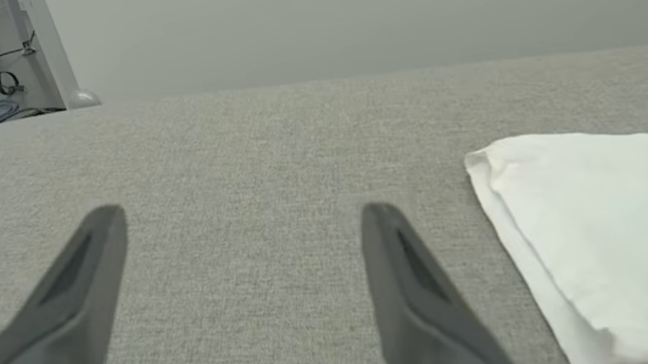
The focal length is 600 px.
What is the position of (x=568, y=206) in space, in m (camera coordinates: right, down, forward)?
(0.096, 0.010, 0.255)

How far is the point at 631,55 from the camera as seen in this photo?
1.257 feet

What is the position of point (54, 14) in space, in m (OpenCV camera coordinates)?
(-0.304, -0.192, 0.631)

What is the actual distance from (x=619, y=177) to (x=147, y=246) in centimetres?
20.4

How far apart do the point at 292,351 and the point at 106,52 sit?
1.801 feet

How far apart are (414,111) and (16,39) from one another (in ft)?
5.35

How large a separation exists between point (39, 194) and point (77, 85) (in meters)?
0.42

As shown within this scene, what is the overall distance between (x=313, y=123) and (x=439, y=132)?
6.9cm

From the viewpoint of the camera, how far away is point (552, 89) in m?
0.35

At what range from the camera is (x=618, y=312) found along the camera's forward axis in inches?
8.22

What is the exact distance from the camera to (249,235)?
26.5 centimetres

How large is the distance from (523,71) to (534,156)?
0.386ft

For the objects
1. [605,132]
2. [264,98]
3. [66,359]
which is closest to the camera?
[66,359]

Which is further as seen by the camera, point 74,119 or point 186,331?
point 74,119

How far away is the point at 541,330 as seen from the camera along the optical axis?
0.697 feet

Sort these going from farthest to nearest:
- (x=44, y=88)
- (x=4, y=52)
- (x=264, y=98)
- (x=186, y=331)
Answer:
(x=4, y=52), (x=44, y=88), (x=264, y=98), (x=186, y=331)

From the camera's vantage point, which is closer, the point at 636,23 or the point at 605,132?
the point at 605,132

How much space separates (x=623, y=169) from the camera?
0.27m

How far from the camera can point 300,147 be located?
319mm

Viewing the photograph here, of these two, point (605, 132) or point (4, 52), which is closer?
point (605, 132)

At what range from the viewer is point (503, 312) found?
0.22 m

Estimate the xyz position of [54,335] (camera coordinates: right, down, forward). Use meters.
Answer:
(-0.035, 0.020, 0.072)

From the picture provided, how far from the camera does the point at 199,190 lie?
0.30 m
